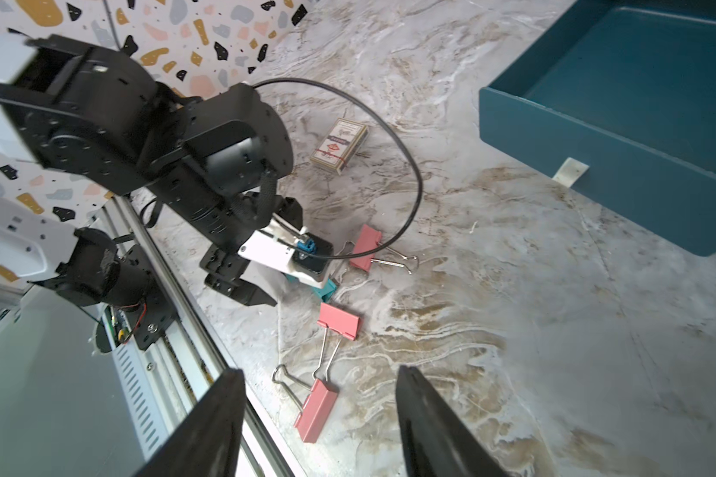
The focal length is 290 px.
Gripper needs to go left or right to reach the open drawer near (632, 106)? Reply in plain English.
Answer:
The lateral correction needed for the open drawer near (632, 106) is to the right.
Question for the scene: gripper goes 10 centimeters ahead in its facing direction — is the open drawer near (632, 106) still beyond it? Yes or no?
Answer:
Yes
